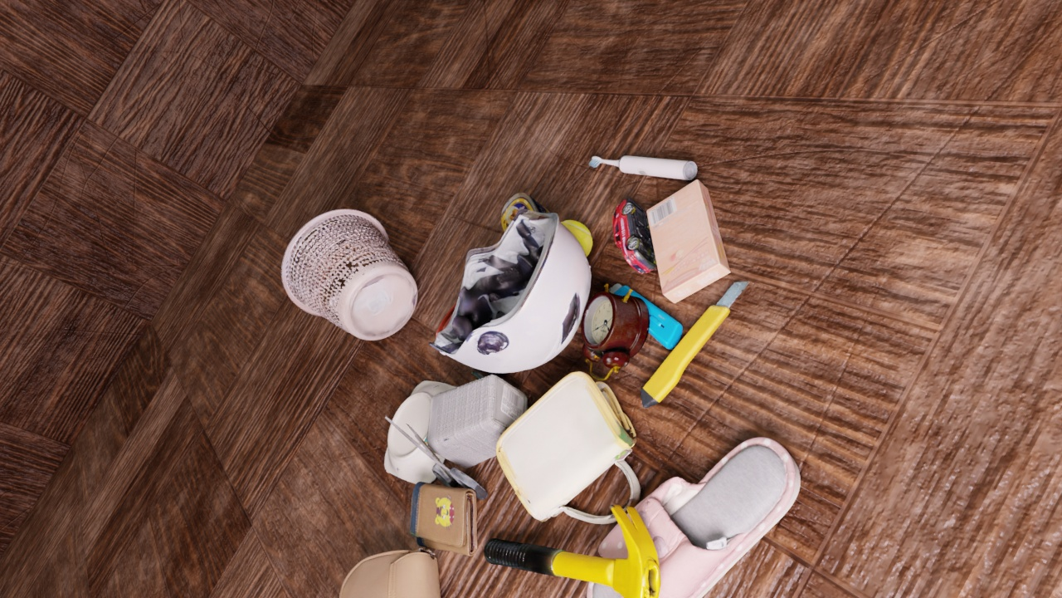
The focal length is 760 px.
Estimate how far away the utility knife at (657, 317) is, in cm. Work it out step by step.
Opposite edges: (615, 283), (679, 341)
True size parallel to the image plane ≈ 11.2 cm
Size in pixels = √((679 − 615)² + (341 − 283)²) = 86 px
Distance from the camera = focal length × true size / size in pixels = 760 × 11.2 / 86 = 99.0 cm
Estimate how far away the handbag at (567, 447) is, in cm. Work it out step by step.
Opposite edges: (578, 371), (578, 520)
True size parallel to the image plane ≈ 18.0 cm
Size in pixels = 520 − 371 = 149 px
Distance from the camera = focal length × true size / size in pixels = 760 × 18.0 / 149 = 91.8 cm
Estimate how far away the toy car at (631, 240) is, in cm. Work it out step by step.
Opposite edges: (626, 199), (640, 273)
True size parallel to the image plane ≈ 10.4 cm
Size in pixels = √((640 − 626)² + (273 − 199)²) = 75 px
Distance from the camera = focal length × true size / size in pixels = 760 × 10.4 / 75 = 105.4 cm
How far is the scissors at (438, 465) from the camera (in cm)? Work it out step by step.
Opposite edges: (386, 417), (483, 499)
True size parallel to the image plane ≈ 17.2 cm
Size in pixels = √((483 − 386)² + (499 − 417)²) = 127 px
Distance from the camera = focal length × true size / size in pixels = 760 × 17.2 / 127 = 102.9 cm
